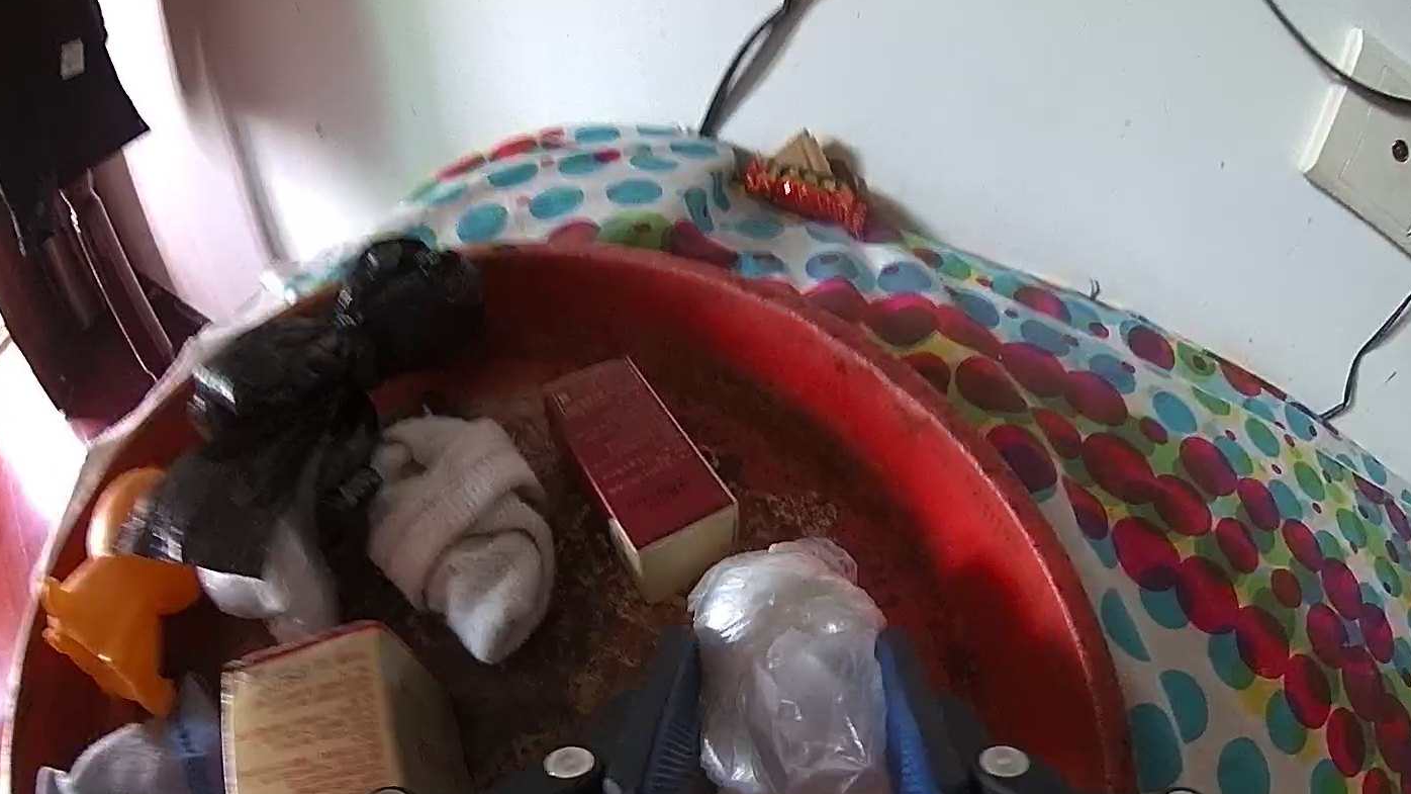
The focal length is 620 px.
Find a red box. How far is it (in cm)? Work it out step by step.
Pixel: (643, 466)
Endpoints: (591, 501), (693, 444)
Span in pixels = sqrt((693 - 591)**2 + (501 - 444)**2) = 117 px
Real span ~ 3.0 cm
Depth = focal length * real span / span in pixels = 620 * 3.0 / 117 = 15.9 cm
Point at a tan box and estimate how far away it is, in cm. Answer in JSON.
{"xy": [319, 729], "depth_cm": 8.7}
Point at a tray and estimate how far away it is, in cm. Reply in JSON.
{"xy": [988, 458], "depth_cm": 15.5}
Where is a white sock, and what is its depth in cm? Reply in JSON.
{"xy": [473, 529], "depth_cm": 13.8}
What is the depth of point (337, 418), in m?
0.134
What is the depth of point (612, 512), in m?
0.145
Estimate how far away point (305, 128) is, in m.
0.409
